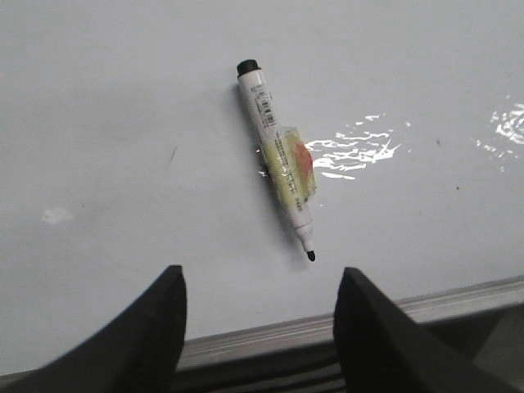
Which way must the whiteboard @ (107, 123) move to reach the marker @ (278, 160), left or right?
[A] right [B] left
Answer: A
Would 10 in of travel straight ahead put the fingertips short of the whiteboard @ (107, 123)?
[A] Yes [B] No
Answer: B
